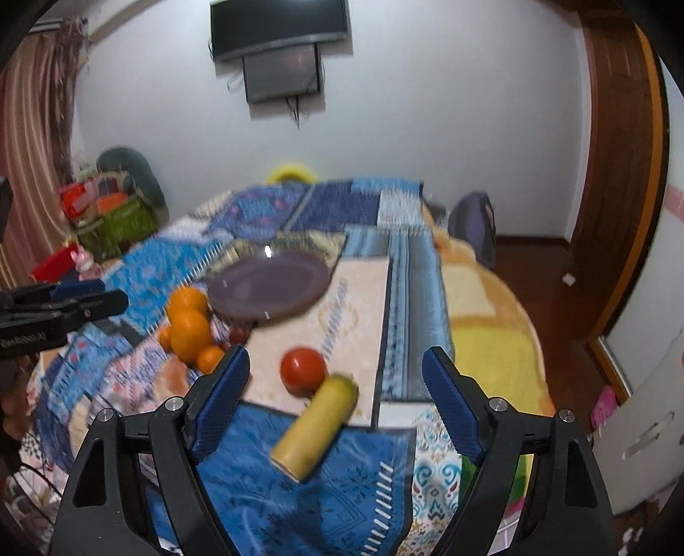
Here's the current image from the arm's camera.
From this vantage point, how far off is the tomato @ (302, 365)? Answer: Around 244 mm
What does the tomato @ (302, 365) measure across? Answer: Around 46 mm
